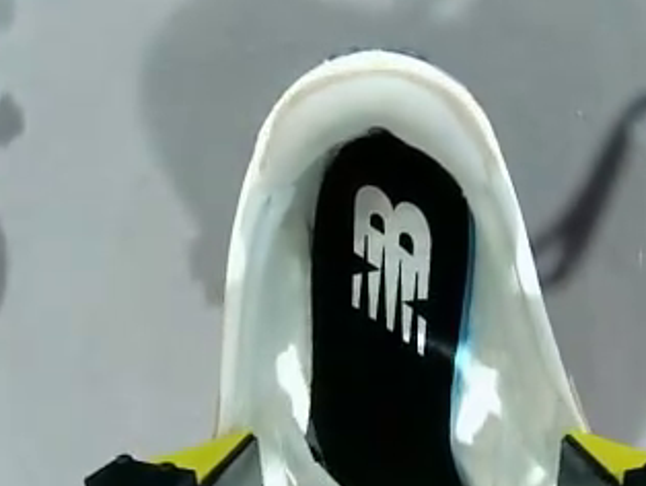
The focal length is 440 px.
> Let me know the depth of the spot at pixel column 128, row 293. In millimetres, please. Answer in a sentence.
In camera coordinates, the spot at pixel column 128, row 293 has a depth of 210 millimetres.
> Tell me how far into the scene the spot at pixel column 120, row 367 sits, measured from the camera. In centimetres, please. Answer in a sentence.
Relative to the camera, the spot at pixel column 120, row 367 sits at a depth of 21.3 centimetres.
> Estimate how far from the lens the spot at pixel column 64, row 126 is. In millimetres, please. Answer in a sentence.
Looking through the camera, the spot at pixel column 64, row 126 is about 210 millimetres away.
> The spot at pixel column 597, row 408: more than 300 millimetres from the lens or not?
No.
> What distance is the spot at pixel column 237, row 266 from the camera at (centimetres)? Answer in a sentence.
The spot at pixel column 237, row 266 sits 11.3 centimetres from the camera.
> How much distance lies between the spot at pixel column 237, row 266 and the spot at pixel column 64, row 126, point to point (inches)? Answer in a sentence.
Going straight from the spot at pixel column 237, row 266 to the spot at pixel column 64, row 126 covers 6.9 inches.
